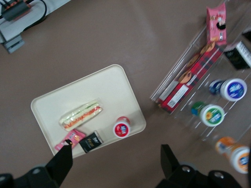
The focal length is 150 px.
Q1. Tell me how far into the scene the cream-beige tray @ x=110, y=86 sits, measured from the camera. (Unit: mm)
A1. 553 mm

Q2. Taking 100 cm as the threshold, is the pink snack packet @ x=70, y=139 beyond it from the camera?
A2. No

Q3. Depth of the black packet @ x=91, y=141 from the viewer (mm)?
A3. 549 mm

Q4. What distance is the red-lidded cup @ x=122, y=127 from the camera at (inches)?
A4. 19.0 in

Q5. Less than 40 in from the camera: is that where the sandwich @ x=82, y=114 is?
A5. Yes

